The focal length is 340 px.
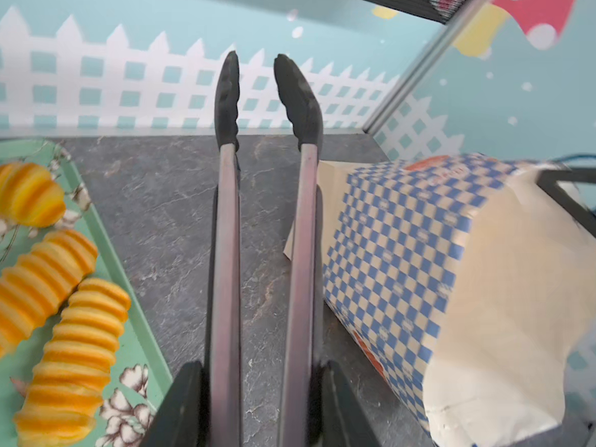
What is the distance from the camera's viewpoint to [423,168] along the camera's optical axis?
386mm

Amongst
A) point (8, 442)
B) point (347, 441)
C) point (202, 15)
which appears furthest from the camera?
point (202, 15)

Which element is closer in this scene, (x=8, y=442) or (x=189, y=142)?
(x=8, y=442)

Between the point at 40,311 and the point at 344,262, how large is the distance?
1.096 feet

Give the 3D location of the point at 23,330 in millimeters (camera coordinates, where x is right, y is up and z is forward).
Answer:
(-261, -95, 305)

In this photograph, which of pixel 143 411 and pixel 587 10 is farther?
pixel 587 10

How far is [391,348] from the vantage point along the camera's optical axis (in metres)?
0.372

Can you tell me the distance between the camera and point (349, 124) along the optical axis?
92.7 centimetres

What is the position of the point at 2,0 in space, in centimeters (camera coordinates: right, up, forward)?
(-33.8, 23.7, 33.3)

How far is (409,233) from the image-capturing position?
361 mm

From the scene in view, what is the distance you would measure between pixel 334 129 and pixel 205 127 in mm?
368

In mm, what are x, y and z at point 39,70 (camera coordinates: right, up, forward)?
(-352, 195, 411)

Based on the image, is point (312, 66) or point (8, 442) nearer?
point (8, 442)

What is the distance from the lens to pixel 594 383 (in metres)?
0.739

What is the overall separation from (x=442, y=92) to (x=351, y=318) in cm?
64.0

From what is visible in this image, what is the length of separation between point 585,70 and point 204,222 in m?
0.716

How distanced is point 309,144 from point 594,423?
0.902 m

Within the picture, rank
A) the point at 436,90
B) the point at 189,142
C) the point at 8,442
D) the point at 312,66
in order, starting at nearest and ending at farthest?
the point at 8,442 → the point at 189,142 → the point at 312,66 → the point at 436,90

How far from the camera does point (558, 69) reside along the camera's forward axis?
67.7 cm

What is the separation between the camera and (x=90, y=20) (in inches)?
15.64

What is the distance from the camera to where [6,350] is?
0.981 ft

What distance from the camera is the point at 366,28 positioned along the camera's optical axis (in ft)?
2.189

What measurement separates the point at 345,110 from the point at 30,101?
0.669 metres
